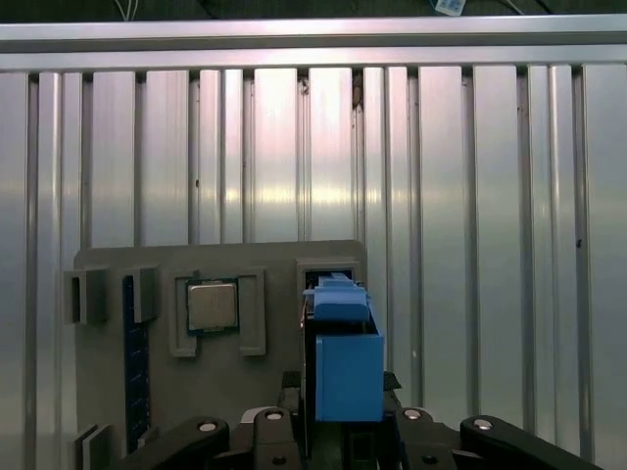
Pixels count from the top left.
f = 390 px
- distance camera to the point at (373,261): 0.28 meters
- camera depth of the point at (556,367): 0.28 meters
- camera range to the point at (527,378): 0.28 meters
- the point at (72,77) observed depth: 0.29 meters
